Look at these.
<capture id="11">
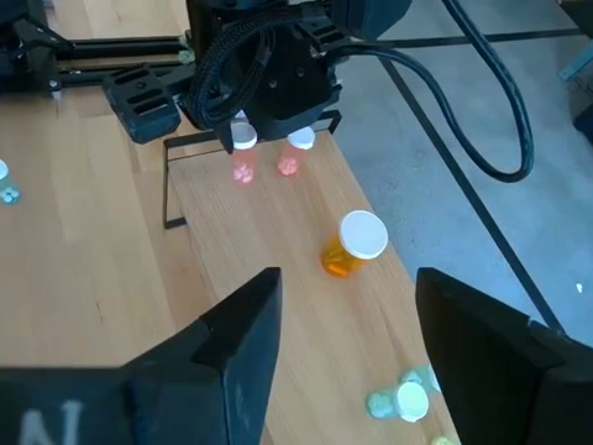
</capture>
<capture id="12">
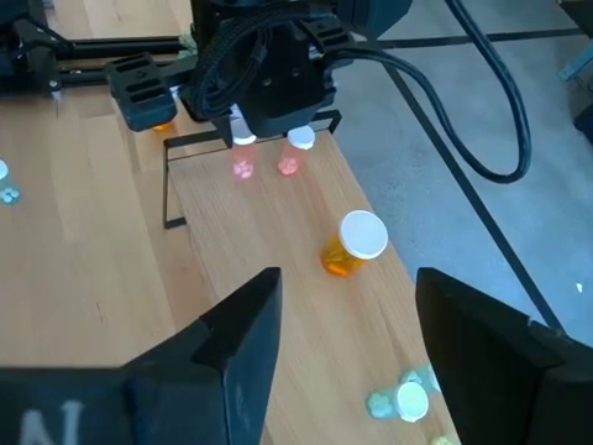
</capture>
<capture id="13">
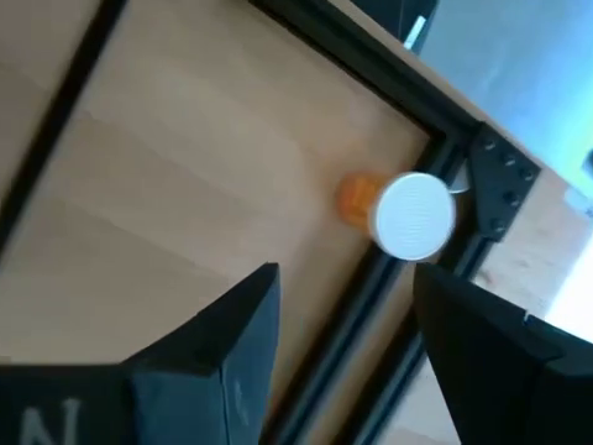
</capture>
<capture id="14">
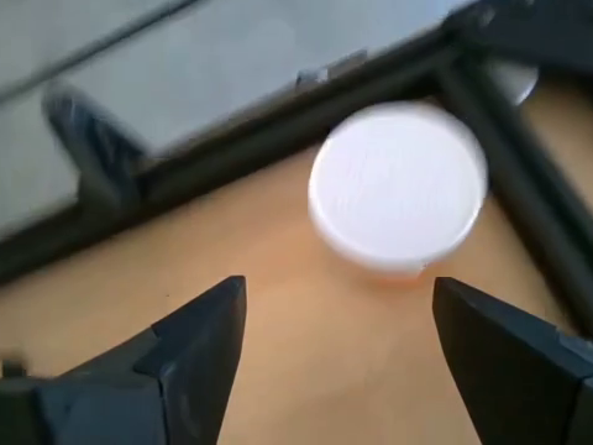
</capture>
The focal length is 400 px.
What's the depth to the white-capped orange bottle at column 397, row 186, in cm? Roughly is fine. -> Roughly 11 centimeters.
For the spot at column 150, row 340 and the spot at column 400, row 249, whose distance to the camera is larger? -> The spot at column 400, row 249 is more distant.
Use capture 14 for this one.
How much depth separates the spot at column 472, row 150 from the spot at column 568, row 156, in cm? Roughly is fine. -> Estimated 6 centimeters.
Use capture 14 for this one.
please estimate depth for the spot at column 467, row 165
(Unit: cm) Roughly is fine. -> Looks like 10 centimeters.
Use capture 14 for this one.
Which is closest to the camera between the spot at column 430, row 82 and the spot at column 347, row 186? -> The spot at column 347, row 186 is closest.
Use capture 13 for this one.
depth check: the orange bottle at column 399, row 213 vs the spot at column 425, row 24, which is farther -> The spot at column 425, row 24, I'd say.
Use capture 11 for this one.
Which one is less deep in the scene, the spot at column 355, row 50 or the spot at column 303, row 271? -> The spot at column 355, row 50 is closest.
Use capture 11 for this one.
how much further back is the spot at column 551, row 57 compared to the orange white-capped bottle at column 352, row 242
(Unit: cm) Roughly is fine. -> Around 214 centimeters, I think.
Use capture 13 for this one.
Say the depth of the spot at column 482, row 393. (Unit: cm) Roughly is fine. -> Roughly 7 centimeters from the viewpoint.
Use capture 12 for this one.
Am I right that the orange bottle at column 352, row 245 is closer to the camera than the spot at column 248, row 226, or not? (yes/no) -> Yes
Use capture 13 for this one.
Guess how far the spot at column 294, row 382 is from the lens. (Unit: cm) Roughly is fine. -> The camera is 27 centimeters from the spot at column 294, row 382.
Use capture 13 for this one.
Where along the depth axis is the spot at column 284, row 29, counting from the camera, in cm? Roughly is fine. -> It's about 23 centimeters away.
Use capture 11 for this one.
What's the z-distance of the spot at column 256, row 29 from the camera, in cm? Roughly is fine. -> Looks like 24 centimeters.
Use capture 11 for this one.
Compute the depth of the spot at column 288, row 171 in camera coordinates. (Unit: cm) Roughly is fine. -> Approximately 43 centimeters.
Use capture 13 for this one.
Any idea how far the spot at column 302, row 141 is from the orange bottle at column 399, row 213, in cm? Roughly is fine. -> Estimated: 8 centimeters.
